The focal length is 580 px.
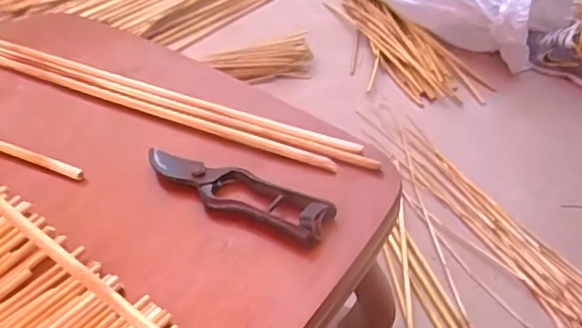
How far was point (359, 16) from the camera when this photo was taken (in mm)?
1480

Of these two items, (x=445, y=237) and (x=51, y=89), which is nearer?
(x=51, y=89)

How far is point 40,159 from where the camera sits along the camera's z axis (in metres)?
0.573

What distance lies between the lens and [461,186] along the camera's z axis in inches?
41.31

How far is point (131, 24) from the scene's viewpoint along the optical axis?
1469 mm

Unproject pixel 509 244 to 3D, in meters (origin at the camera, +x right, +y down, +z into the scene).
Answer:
(0.374, 0.137, 0.951)

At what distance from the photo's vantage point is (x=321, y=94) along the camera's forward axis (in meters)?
1.286

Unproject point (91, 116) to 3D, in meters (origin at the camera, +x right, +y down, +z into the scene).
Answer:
(-0.206, -0.047, 0.633)

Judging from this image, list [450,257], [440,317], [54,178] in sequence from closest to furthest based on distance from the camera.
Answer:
[54,178]
[440,317]
[450,257]

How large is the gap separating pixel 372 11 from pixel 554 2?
43.0 centimetres

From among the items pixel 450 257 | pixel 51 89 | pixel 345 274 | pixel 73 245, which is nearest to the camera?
pixel 345 274

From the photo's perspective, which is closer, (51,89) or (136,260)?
(136,260)

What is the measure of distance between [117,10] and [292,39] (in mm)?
452

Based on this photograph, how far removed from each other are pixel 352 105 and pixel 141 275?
33.06 inches

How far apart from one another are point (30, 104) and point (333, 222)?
1.200ft

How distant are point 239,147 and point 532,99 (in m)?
0.958

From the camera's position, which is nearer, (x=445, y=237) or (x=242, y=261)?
(x=242, y=261)

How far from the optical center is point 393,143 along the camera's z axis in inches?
44.91

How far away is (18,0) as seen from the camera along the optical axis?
155.8cm

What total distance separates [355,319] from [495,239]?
1.226 feet

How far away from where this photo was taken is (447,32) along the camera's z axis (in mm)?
1317

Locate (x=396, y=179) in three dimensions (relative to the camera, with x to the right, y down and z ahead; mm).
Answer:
(98, 15, 525)

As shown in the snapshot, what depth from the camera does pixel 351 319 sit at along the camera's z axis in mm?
718
